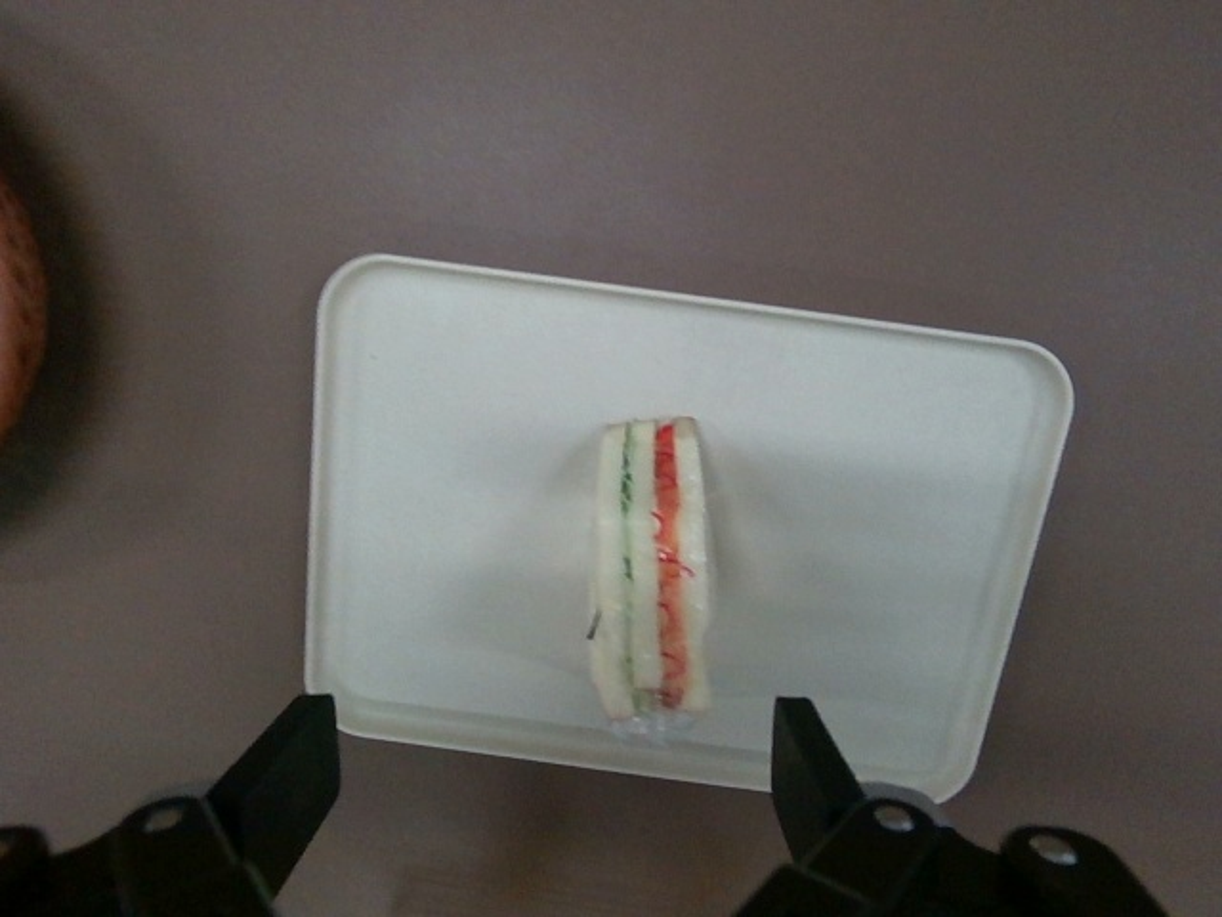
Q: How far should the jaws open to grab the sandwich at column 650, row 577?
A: 0.054 m
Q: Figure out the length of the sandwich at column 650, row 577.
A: 0.143 m
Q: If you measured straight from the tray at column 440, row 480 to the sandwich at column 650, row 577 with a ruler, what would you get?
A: 0.134 m
